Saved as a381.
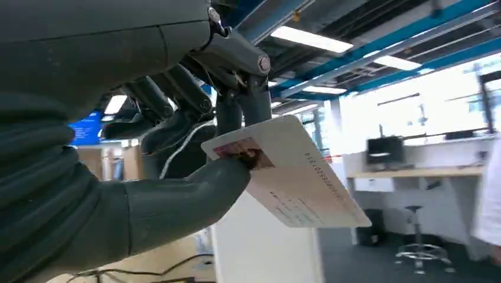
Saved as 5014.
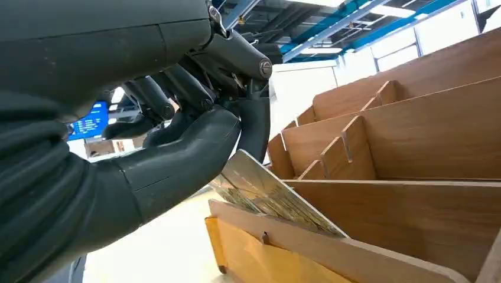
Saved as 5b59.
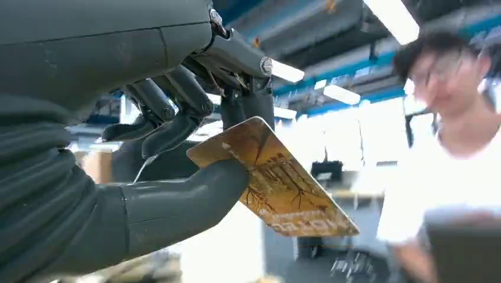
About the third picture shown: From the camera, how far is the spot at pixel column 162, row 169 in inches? 24.5 inches.
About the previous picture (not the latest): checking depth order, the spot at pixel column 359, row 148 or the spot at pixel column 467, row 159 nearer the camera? The spot at pixel column 467, row 159.
